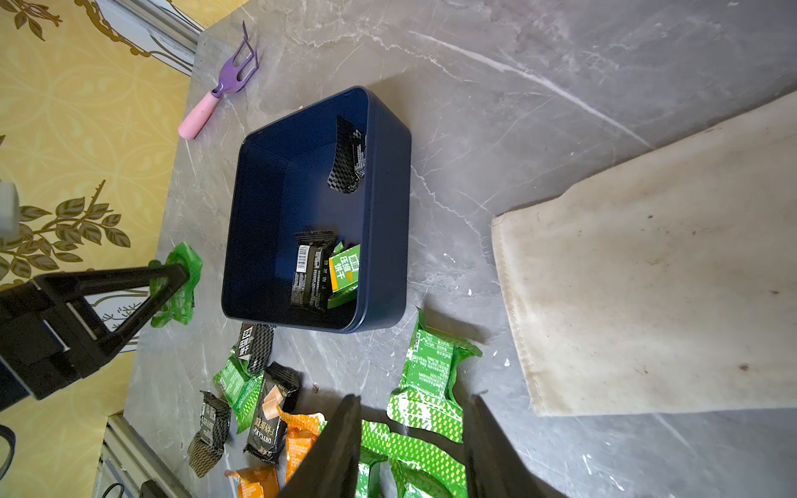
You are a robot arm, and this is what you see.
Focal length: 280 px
Nudging the orange packet at (264,479) so it sits further from the image's vertical centre line means moving it which way, left or right?
Answer: left
Which side of the photo, bottom or top, should a crop start from so that the orange packet at (264,479) disappears before the black checkered packet at (347,173)?
Answer: bottom
